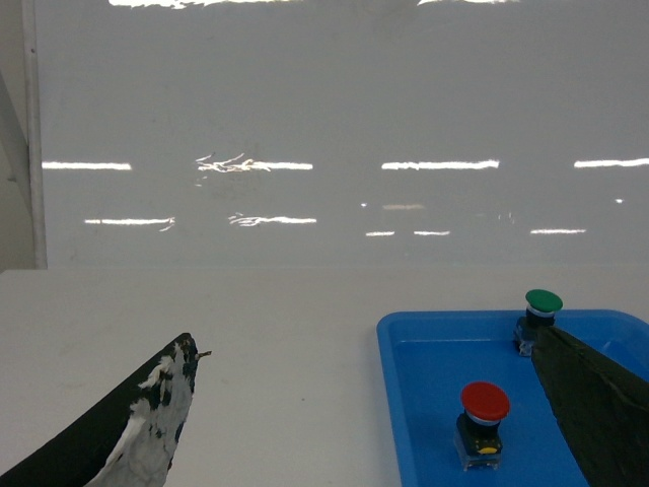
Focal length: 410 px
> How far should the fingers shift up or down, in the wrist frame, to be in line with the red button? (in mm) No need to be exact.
199 mm down
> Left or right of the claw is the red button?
right
